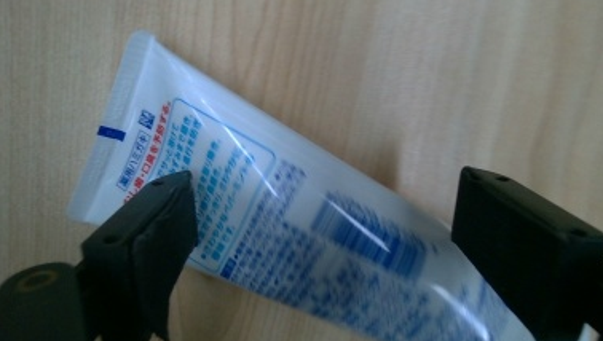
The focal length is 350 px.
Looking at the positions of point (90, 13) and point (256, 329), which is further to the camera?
point (256, 329)

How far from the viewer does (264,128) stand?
0.101 metres

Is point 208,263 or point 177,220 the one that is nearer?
point 177,220

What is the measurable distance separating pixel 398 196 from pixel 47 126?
11.5 cm

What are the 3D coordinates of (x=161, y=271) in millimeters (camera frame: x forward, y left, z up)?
(70, 28, -20)

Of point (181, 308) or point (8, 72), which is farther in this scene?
point (181, 308)

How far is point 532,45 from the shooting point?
0.396 feet

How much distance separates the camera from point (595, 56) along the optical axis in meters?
0.125

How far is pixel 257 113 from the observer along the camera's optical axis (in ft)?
0.331

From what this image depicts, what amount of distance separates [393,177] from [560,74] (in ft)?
0.234

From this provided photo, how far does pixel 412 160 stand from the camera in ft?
0.408

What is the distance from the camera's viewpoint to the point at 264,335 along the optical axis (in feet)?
0.436

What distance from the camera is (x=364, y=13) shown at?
0.110 m

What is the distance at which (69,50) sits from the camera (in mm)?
101

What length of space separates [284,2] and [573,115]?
0.114 meters

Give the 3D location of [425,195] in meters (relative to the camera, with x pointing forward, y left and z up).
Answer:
(0.128, -0.045, -0.009)

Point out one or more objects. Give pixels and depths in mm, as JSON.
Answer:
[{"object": "white tube", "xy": [294, 236], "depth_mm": 106}]

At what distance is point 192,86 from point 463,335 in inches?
4.62
